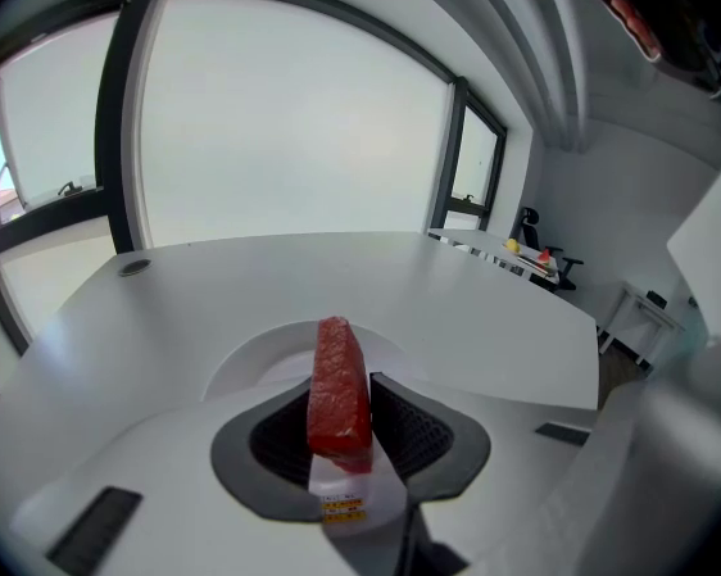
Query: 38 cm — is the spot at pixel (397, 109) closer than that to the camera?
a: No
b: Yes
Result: a
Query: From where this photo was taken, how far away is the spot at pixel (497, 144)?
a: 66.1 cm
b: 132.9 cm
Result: b
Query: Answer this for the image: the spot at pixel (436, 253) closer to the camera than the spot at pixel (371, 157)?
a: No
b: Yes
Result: b
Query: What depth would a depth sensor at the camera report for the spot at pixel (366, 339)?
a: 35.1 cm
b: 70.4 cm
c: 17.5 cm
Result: c
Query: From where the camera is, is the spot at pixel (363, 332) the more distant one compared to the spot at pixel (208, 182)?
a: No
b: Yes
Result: a
